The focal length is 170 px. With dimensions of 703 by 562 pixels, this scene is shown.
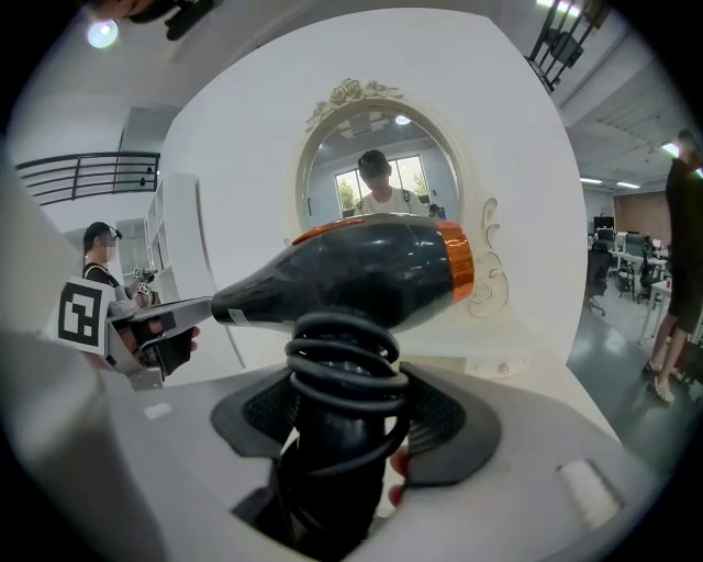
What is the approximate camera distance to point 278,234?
53.6 cm

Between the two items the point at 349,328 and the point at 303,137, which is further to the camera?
the point at 303,137

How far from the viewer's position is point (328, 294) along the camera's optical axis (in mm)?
94

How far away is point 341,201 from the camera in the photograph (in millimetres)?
459

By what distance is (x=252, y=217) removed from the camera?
1.914 ft

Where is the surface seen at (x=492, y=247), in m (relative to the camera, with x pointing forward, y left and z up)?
(0.327, -0.343, 0.080)

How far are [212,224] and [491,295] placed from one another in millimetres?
1328

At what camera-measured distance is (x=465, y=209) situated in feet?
1.063

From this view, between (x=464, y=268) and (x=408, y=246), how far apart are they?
0.118 feet

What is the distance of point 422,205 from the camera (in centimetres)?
38.7

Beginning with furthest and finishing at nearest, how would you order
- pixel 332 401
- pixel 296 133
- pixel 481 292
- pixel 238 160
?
pixel 238 160, pixel 296 133, pixel 481 292, pixel 332 401

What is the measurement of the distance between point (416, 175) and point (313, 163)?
0.315 meters

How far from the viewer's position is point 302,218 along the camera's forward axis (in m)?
0.490

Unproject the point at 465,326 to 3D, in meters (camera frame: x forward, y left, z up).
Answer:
(0.394, -0.312, -0.126)

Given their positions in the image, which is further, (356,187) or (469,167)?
(356,187)

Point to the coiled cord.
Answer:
(346,368)

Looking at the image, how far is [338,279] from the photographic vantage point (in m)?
0.090

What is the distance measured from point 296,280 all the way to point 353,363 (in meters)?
0.059
